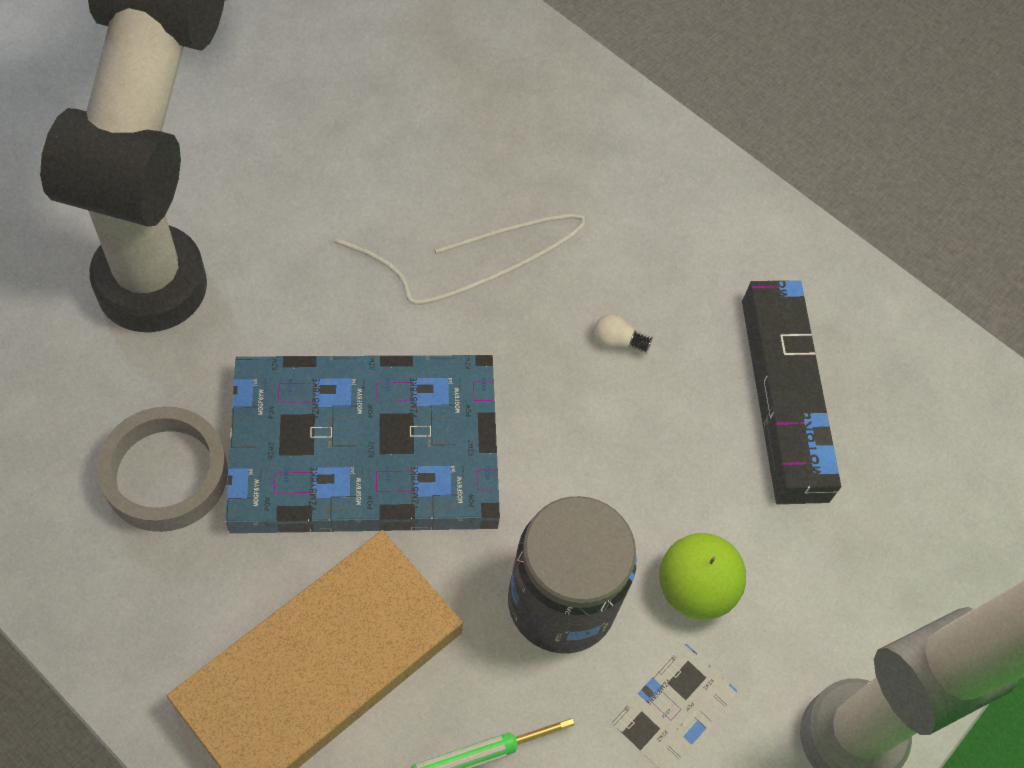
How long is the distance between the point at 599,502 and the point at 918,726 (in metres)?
0.255

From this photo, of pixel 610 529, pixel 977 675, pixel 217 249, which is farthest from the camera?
pixel 217 249

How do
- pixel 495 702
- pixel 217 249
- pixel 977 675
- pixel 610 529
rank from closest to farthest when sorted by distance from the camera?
1. pixel 977 675
2. pixel 610 529
3. pixel 495 702
4. pixel 217 249

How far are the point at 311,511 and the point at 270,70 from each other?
0.464m

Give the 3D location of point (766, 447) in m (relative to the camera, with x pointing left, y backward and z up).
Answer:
(-0.212, -1.061, -0.053)

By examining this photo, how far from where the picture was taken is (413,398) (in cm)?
103.1

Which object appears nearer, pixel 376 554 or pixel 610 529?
pixel 610 529

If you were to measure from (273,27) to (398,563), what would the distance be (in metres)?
0.573

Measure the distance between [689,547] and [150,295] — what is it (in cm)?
48.2

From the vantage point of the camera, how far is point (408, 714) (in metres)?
0.938

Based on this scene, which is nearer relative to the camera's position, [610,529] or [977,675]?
[977,675]

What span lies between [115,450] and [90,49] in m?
0.434

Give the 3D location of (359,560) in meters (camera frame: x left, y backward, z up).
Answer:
(0.115, -0.960, -0.133)

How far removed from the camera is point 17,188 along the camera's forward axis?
1127 millimetres

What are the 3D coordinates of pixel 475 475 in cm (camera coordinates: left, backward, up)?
(2.9, -100.4, -7.2)

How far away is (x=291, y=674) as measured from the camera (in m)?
0.916

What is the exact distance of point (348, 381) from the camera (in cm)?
103.4

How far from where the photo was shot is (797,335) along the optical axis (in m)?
1.074

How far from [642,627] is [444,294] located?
0.332 metres

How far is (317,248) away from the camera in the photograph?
1.121 meters

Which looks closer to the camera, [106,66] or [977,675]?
[977,675]

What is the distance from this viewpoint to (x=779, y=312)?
1083 millimetres

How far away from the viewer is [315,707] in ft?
2.975
